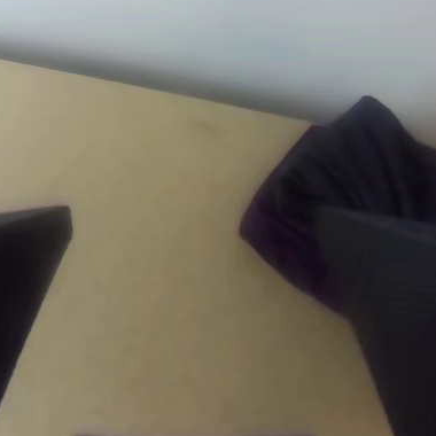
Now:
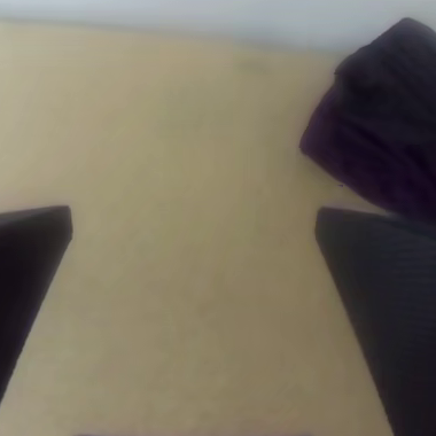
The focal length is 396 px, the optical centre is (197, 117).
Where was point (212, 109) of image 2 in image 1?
[157, 180]
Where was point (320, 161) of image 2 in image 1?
[256, 247]
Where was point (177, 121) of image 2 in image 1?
[121, 192]
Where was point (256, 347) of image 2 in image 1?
[178, 418]
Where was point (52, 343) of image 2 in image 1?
[8, 403]
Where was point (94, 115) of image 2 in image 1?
[43, 179]
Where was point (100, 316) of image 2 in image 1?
[47, 383]
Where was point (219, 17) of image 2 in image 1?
[180, 53]
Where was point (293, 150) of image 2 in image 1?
[231, 231]
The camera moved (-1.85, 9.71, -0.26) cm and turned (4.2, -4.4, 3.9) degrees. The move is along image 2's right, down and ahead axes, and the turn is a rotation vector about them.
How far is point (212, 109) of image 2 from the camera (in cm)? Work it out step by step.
Match in image 1: (157, 180)
Lens distortion: small
Without the rotation = (157, 180) rotated by (-4.2, 4.4, -3.9) degrees = (193, 211)
Disparity in y = 211 - 109 = 102 px
Pixels from centre = 211 - 117 = 94 px
Depth = (focal length · move down - pixels from centre · move ahead) / disparity = (396 · 9.71 - 94 · (-0.26)) / 102 = (3845.16 - (-24.44)) / 102 = 3869.6 / 102 = 37.9 cm
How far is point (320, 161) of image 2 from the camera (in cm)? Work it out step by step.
Match in image 1: (256, 247)
Lens distortion: too large to triangulate
Depth ≈ 32.2 cm
